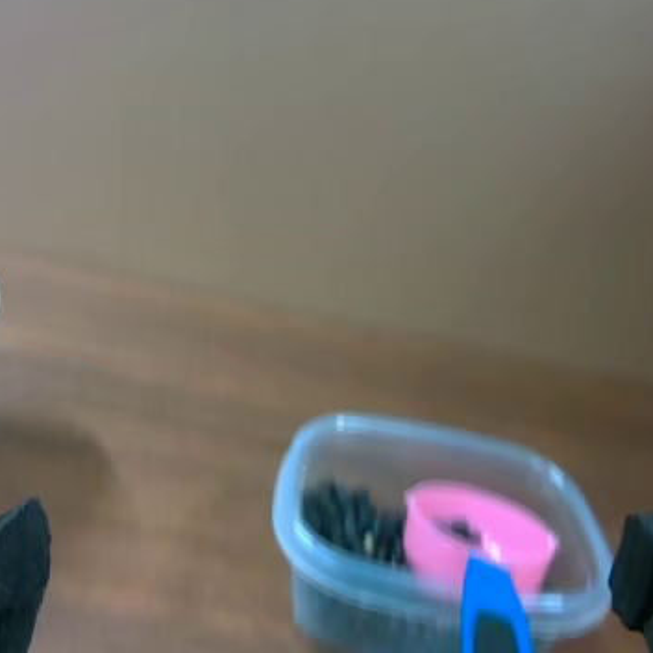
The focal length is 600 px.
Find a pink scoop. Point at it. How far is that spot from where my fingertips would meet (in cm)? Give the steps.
Where the fingertips would meet: at (340, 539), depth ≈ 9.5 cm
Pink scoop: at (515, 539), depth ≈ 31.9 cm
Ahead = object depth - fingertip depth = 31.9 - 9.5 = 22.4 cm
Right of the fingertips ≈ 9.3 cm
Down from the fingertips ≈ 8.3 cm
Straight-line distance = √(ahead² + right² + down²) = √(22.4² + 9.3² + 8.3²) = 25.6 cm
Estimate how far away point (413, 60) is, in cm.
53.9
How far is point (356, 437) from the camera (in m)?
0.338
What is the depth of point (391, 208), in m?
0.594
